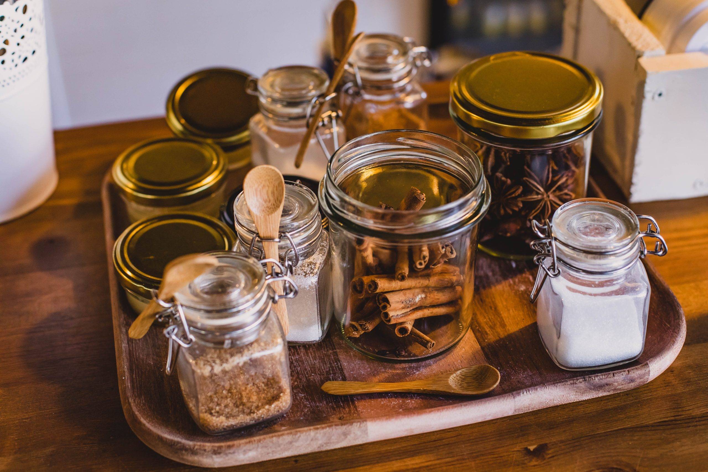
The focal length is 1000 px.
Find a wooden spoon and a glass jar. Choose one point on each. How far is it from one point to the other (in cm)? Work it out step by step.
Wooden spoon: pixel (431, 385), depth ≈ 52.3 cm
Glass jar: pixel (404, 240), depth ≈ 50.0 cm
Gap in the image plane ≈ 7.7 cm
Depth gap = 52.3 - 50.0 = 2.3 cm
Straight-line distance = √(gap in the image plane² + depth gap²) = √(7.7² + 2.3²) = 8.0 cm
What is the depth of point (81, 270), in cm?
63.3
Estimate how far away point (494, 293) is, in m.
0.591
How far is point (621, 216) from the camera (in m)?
0.520
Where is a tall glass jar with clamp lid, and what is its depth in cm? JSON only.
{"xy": [230, 344], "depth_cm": 48.3}
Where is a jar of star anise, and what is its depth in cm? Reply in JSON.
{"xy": [526, 138], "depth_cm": 55.3}
